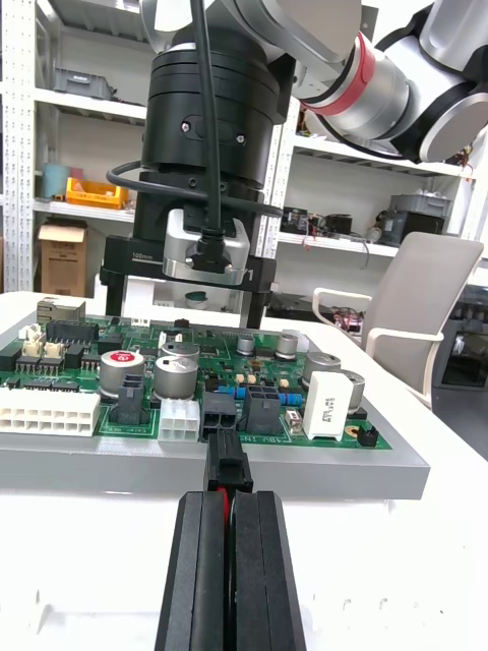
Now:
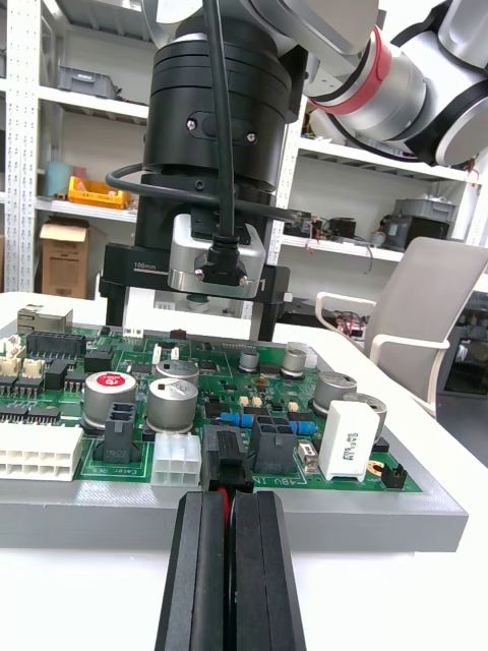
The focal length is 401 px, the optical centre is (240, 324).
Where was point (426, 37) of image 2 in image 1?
[408, 41]
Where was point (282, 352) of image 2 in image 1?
[276, 338]
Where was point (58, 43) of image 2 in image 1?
[53, 44]
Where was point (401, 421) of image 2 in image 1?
[393, 408]
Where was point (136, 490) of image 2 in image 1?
[146, 444]
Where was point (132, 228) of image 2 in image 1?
[130, 226]
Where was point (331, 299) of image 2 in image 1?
[328, 295]
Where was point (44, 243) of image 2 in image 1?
[42, 244]
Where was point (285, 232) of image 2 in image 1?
[281, 229]
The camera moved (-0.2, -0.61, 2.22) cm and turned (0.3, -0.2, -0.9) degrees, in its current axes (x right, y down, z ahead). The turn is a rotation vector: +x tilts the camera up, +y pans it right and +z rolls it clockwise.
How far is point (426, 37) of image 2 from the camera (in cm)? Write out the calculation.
In image 1: (408, 41)
Lens distortion: too large to triangulate
Estimated depth ≈ 36.0 cm
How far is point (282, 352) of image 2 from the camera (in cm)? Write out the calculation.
In image 1: (276, 338)
Lens distortion: small
Without the rotation = (276, 338) rotated by (-0.3, 0.2, 0.9) degrees = (277, 341)
Parallax in y = 341 − 352 = -11 px
Pixels from centre = 341 − 324 = 17 px
Depth = (focal length × move down − pixels from centre × move ahead) / parallax = (401 × (-0.61) − 17 × 2.22) / (-11) = (-244.61 − 37.74) / (-11) = -282.35 / (-11) = 25.7 cm
